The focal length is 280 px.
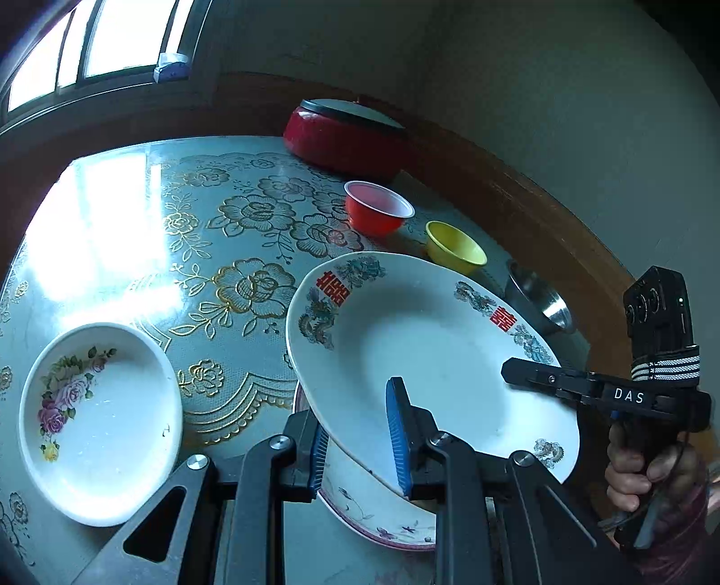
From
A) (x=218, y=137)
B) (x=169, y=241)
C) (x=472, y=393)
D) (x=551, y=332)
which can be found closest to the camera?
(x=472, y=393)

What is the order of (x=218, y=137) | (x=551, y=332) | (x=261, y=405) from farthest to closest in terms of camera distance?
(x=218, y=137), (x=551, y=332), (x=261, y=405)

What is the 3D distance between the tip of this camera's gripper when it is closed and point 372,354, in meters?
0.04

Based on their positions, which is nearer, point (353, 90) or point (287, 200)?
point (287, 200)

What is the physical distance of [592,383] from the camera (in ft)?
0.38

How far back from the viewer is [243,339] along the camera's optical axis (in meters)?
0.23

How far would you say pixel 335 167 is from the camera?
565 mm

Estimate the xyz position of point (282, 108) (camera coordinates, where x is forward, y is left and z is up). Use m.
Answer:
(1.059, 0.380, 1.024)

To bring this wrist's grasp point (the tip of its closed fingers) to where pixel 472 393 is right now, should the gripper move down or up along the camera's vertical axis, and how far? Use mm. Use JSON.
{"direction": "down", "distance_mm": 21}

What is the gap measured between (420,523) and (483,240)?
24.77 inches

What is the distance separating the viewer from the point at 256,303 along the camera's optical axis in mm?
259

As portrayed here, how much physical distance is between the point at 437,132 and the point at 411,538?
168.9cm

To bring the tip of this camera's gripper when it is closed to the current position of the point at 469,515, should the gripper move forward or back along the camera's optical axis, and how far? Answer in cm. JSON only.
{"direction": "back", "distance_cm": 8.2}

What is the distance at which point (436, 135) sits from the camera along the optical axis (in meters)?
1.29

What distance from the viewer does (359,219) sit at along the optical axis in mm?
393

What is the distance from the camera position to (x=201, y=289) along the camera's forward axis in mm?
245

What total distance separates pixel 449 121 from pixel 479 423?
1.60m

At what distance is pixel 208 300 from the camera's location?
23.9 centimetres

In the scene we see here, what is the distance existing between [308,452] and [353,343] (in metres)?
0.09

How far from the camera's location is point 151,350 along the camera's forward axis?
0.16 metres

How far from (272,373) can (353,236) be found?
258 millimetres

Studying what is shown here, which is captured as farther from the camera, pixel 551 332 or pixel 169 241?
pixel 551 332

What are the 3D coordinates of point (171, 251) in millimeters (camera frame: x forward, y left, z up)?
(261, 218, 72)

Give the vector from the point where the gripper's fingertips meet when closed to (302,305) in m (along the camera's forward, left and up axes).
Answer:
(0.006, 0.028, 0.039)

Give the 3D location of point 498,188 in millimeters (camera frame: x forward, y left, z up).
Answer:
(1147, -692, 621)

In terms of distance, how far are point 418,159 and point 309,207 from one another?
1.32m

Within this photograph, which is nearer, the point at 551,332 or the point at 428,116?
the point at 551,332
